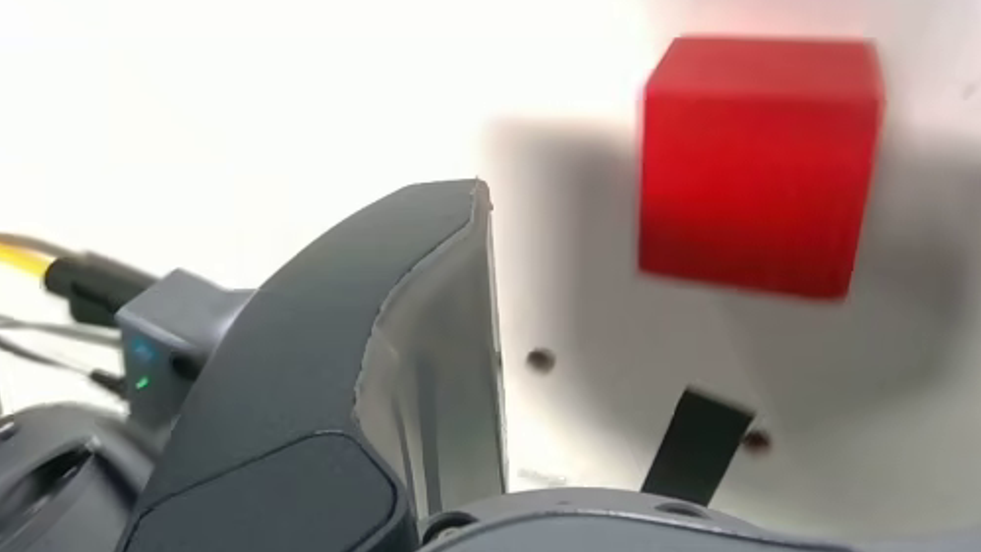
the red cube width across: 39 millimeters
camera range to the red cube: 135 millimeters
